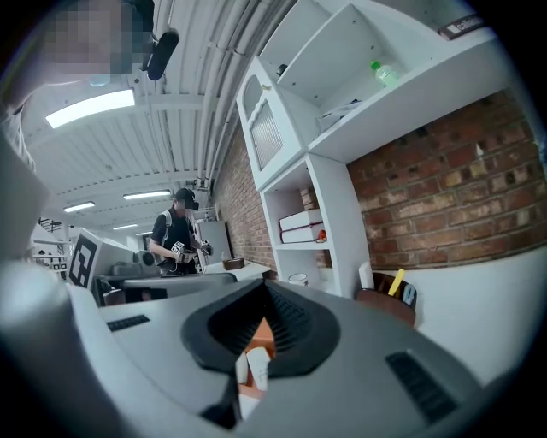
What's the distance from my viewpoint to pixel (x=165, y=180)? Its depth is about 252 centimeters.
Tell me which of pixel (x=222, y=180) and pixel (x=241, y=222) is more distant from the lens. Pixel (x=222, y=180) is the farther one.
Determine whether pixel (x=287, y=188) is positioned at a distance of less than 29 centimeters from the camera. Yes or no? no
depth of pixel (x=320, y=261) Maybe 70 centimeters.
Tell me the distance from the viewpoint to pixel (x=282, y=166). Looks like 39 centimeters.
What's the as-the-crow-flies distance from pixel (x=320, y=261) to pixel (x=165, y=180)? Looks like 343 centimeters.
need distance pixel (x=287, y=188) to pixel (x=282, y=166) About 18 centimeters.
